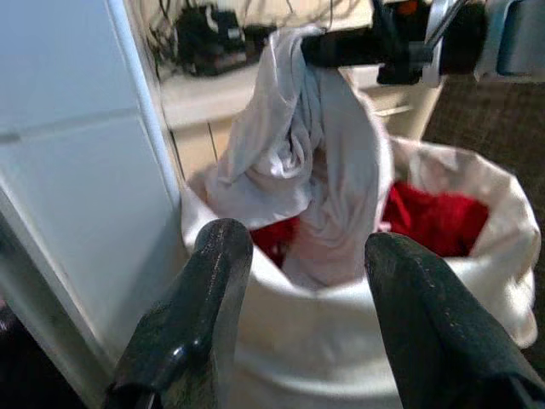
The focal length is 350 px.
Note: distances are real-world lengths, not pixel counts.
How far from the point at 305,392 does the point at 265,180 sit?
197mm

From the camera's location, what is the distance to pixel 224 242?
8.4 cm

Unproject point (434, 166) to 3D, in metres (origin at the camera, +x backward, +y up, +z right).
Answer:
(-0.412, 0.044, 0.189)

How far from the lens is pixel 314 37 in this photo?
0.30m

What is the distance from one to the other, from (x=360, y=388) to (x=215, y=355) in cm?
25.4

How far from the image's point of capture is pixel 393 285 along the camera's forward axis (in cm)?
8.3

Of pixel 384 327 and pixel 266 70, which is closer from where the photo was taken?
pixel 384 327

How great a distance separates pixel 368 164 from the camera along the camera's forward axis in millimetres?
324

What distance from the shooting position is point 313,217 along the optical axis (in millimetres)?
370

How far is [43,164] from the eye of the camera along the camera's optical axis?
27.7cm

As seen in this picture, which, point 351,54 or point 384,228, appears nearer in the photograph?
point 351,54

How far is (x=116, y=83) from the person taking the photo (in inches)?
10.55

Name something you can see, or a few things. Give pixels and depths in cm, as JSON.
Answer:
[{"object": "cloth", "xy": [297, 146], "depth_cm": 33.4}]

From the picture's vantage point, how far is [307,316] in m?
0.26

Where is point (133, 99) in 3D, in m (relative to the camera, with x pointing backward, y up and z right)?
(-0.278, 0.084, -0.114)

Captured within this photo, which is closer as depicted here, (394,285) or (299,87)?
(394,285)

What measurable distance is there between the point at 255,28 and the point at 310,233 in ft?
2.08

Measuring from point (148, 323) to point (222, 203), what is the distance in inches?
12.27
